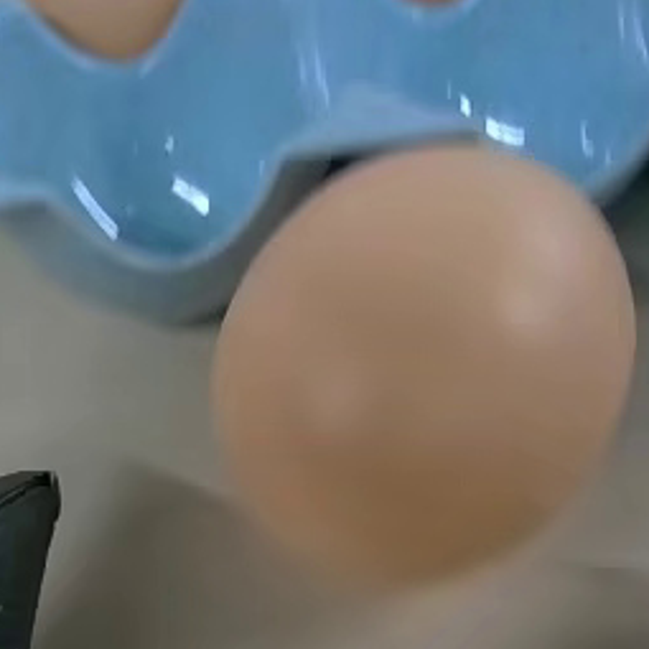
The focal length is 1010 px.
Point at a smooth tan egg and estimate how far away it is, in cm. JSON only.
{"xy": [428, 337], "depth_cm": 8.6}
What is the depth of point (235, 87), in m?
0.14
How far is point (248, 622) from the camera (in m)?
0.11
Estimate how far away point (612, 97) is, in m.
0.14
